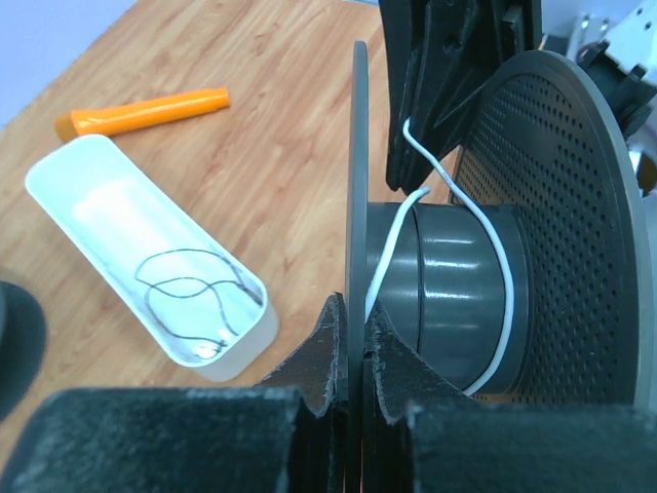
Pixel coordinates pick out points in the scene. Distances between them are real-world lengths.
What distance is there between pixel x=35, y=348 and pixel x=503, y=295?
Around 522 millimeters, point to point.
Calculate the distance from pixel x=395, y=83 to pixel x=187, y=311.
Just about 372 millimeters.
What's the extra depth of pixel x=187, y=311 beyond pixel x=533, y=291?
About 356 millimeters.
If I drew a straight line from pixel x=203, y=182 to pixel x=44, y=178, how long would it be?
About 177 millimeters, straight-line.
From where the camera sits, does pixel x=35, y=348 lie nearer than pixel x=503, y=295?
No
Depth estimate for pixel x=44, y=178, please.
The depth is 536 millimeters.
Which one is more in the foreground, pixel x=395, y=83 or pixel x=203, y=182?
The nearer one is pixel x=395, y=83.
